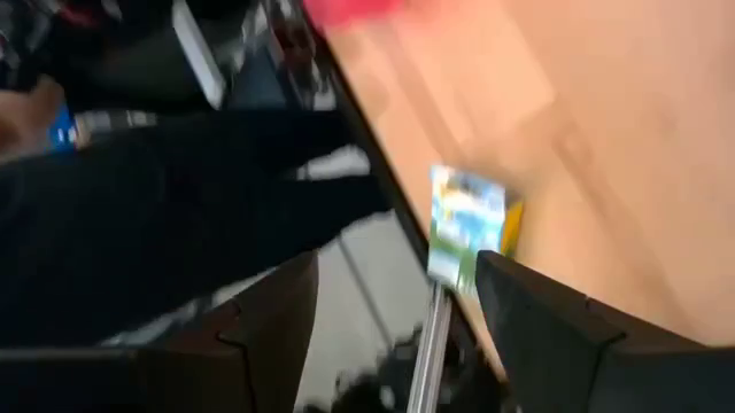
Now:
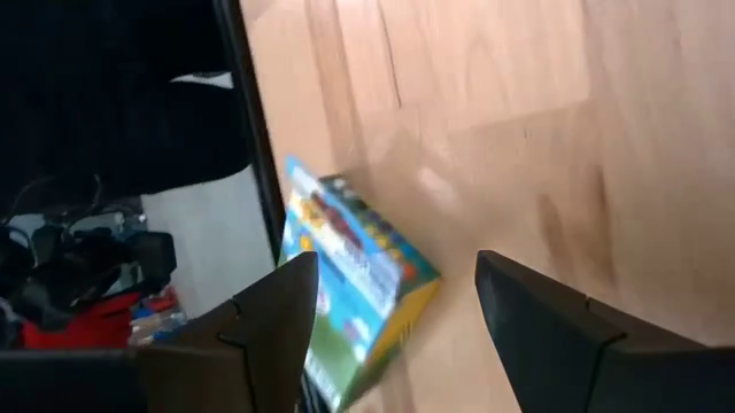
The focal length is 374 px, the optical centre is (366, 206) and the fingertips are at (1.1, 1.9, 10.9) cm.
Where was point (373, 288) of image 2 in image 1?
[492, 212]
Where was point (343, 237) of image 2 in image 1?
[469, 194]
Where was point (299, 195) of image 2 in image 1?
[438, 187]
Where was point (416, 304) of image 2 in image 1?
[515, 215]
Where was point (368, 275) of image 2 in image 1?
[486, 208]
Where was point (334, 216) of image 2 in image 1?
[462, 184]
